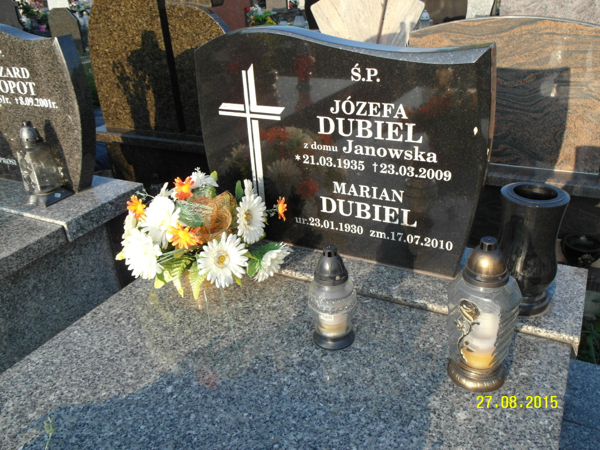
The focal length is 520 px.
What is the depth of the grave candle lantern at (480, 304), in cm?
97.4
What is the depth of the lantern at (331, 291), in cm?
112.0
